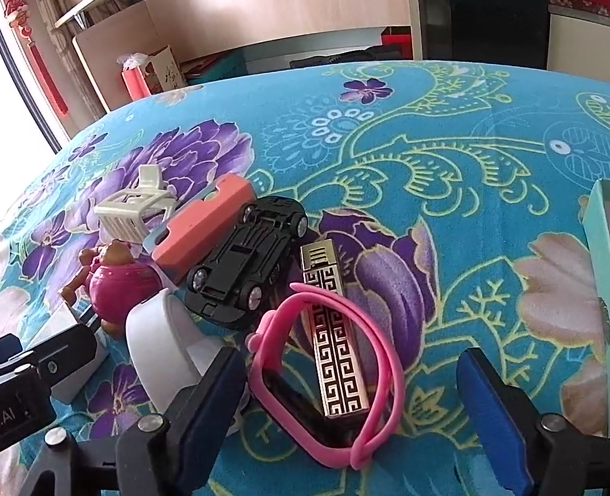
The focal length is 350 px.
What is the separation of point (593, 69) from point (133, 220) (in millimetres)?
1360

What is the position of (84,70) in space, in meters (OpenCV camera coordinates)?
(-0.944, -0.734, 1.107)

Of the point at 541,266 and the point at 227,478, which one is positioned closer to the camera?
the point at 227,478

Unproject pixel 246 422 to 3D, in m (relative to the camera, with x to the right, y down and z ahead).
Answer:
(-0.025, 0.069, 0.126)

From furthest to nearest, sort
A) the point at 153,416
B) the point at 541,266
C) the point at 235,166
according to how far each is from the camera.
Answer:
the point at 235,166, the point at 541,266, the point at 153,416

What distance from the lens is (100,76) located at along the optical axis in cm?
112.8

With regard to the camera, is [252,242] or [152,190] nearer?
[252,242]

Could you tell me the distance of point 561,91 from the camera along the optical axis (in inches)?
8.44

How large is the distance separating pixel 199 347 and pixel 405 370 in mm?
83

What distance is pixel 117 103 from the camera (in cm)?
123.6

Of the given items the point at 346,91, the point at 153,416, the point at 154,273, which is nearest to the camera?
the point at 153,416

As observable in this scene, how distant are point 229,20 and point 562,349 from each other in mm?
1594

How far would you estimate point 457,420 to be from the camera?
0.105 metres

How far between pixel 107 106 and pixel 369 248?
4.842 ft

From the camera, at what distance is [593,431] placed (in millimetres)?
81

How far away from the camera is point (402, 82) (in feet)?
0.858

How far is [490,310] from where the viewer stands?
129mm

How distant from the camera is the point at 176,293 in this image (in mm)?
180

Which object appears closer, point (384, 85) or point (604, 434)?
point (604, 434)

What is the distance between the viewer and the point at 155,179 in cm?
22.3

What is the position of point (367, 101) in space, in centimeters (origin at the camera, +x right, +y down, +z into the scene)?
(4.7, -11.4, 25.2)

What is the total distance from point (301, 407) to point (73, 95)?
5.244ft

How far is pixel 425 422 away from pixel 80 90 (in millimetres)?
1642
